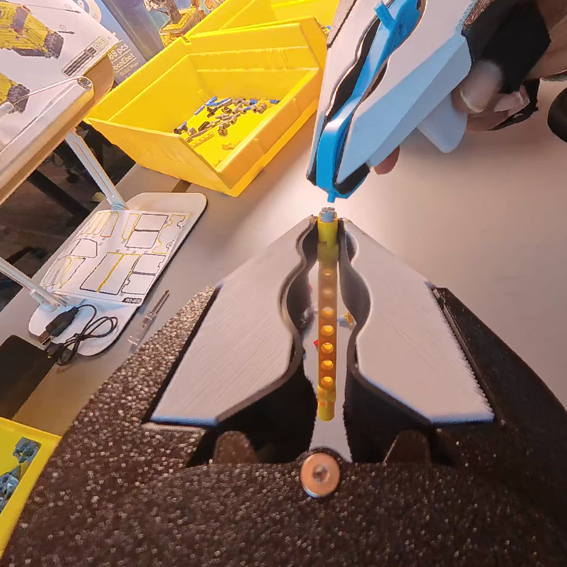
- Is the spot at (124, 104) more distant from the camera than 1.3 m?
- no
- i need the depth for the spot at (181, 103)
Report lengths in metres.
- From the viewpoint of this photo, the spot at (181, 103) is 0.600 m away.
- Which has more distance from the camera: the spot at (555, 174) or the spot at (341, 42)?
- When the spot at (341, 42) and the spot at (555, 174) are compared by camera distance, the farther is the spot at (555, 174).
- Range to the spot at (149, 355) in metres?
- The distance between the lens and the spot at (149, 355) is 0.082 m.
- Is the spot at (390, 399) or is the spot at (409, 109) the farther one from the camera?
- Of the two, the spot at (390, 399) and the spot at (409, 109), the farther is the spot at (409, 109).
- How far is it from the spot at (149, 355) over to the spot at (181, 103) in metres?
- The spot at (149, 355) and the spot at (181, 103) sit about 0.630 m from each other.
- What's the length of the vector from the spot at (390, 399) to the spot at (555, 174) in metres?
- The distance from the spot at (390, 399) to the spot at (555, 174) is 0.300 m.
